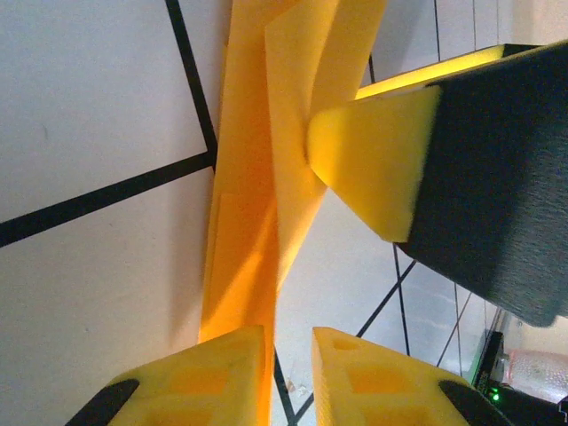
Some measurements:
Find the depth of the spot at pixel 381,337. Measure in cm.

Roughly 18.3 cm from the viewpoint.

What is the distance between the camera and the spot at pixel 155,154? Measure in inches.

Close to 3.3 in.

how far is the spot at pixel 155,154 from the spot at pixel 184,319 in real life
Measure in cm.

approx 4.2 cm

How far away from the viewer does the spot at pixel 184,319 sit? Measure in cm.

Roughly 9.1 cm from the viewpoint.

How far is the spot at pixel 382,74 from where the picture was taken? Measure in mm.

Somewhere near 170 mm.

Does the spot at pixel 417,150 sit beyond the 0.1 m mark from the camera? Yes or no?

no

